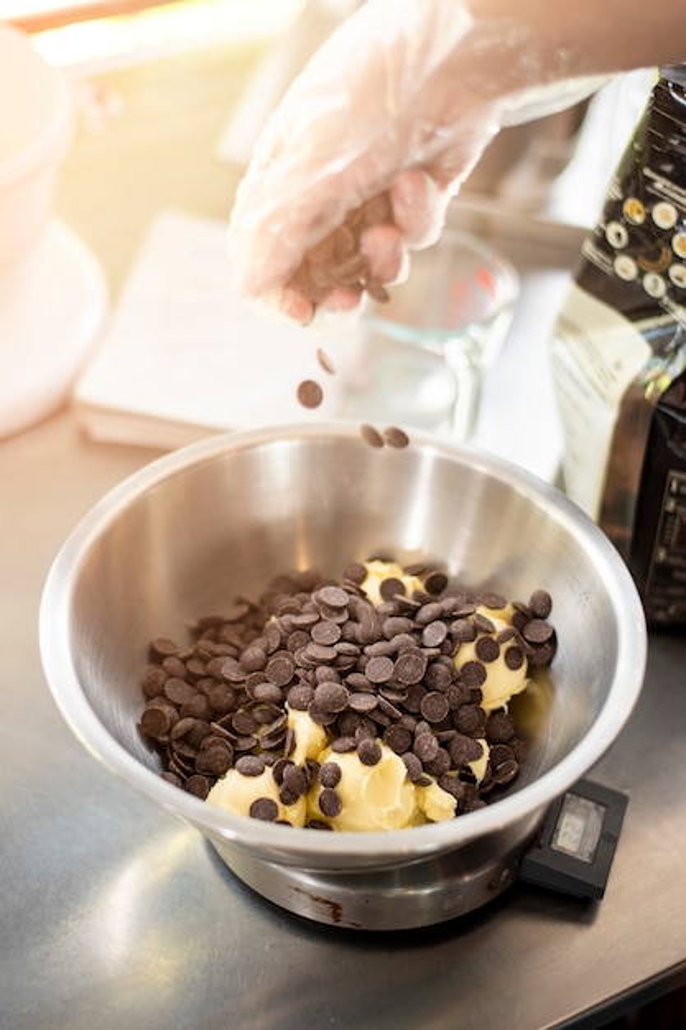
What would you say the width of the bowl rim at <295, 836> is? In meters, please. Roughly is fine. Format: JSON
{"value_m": 0.24}
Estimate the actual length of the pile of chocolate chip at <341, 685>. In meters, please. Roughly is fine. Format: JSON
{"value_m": 0.18}
